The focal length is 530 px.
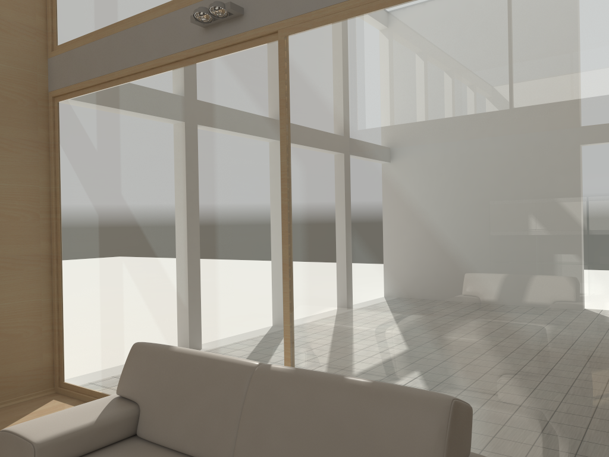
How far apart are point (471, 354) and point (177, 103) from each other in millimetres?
2604

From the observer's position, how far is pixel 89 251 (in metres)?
4.45

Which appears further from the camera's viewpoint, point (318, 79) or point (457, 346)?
point (318, 79)

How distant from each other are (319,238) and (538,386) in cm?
136

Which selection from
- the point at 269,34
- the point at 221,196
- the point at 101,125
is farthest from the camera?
the point at 101,125

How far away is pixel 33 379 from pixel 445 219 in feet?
12.8

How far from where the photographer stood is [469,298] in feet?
8.41

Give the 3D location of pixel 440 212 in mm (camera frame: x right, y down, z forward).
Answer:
(683, -82, 2641)

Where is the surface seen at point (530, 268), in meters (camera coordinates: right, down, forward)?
(1.03, 0.18, 2.40)

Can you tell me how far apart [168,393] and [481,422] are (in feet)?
4.95

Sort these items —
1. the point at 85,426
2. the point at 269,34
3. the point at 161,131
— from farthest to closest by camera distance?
the point at 161,131 → the point at 269,34 → the point at 85,426

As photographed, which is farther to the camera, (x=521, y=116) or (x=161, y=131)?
(x=161, y=131)

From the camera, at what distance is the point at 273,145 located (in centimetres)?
329

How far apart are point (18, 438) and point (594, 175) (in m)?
2.71

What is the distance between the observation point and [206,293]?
365 cm

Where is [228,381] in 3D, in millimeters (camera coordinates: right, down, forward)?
(-340, 682, 2348)

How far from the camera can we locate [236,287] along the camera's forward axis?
3.48m

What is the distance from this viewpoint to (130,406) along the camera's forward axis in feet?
8.59

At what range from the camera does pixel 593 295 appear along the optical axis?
7.40 feet

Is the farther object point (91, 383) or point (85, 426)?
point (91, 383)

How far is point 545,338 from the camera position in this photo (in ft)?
7.76

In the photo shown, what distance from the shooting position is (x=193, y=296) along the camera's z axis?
3.72 m

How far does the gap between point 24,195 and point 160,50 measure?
6.04 feet
